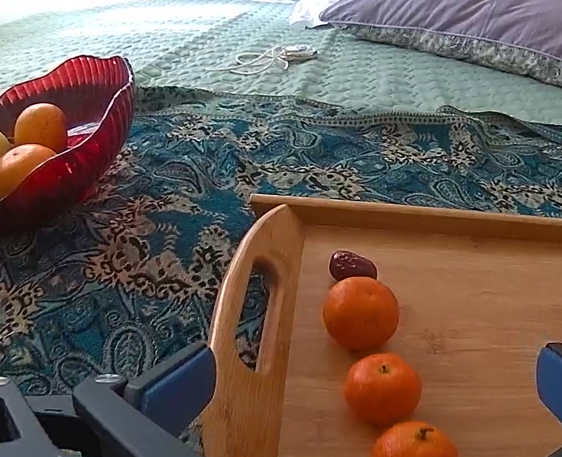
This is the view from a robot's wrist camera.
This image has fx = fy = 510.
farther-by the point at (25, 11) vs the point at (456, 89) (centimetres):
61.5
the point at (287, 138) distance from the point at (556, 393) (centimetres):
43.8
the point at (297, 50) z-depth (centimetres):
83.4
